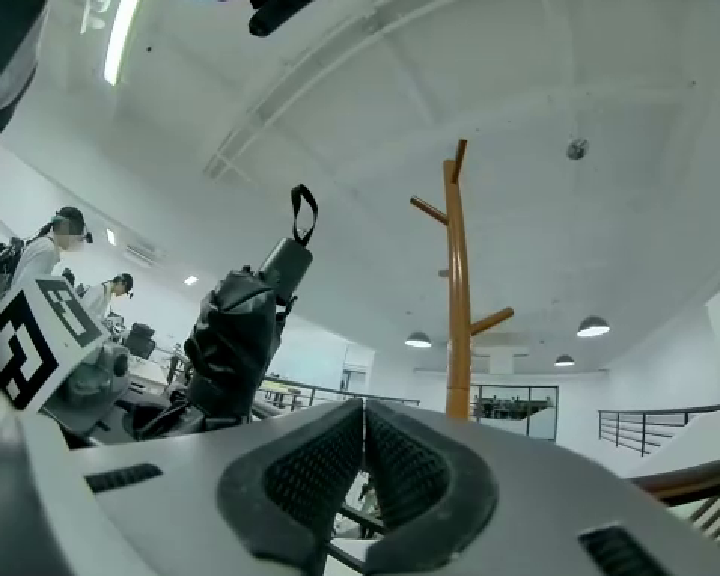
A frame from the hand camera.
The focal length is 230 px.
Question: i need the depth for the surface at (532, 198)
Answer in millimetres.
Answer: It's 2247 millimetres away.

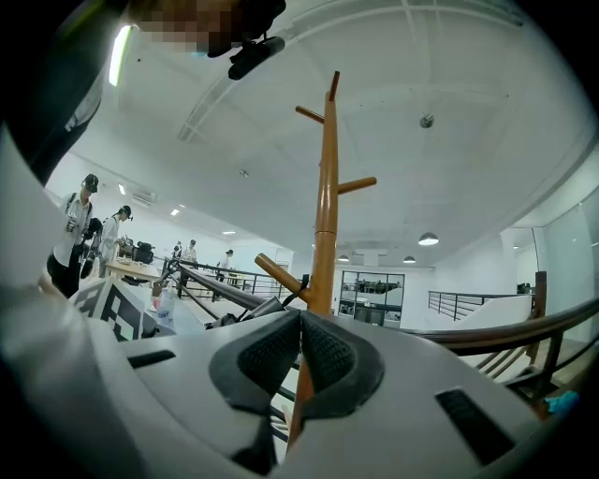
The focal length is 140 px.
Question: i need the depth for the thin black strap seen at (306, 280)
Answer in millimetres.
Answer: It's 169 millimetres away.

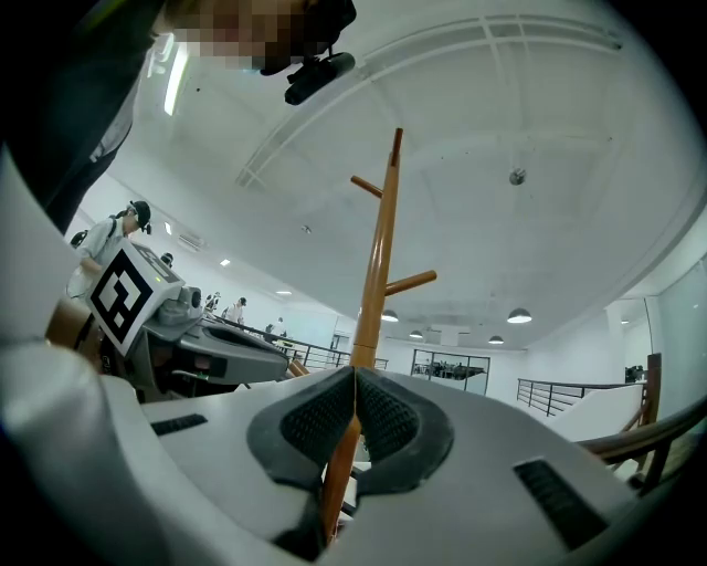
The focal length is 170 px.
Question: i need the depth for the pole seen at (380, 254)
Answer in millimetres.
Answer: It's 249 millimetres away.

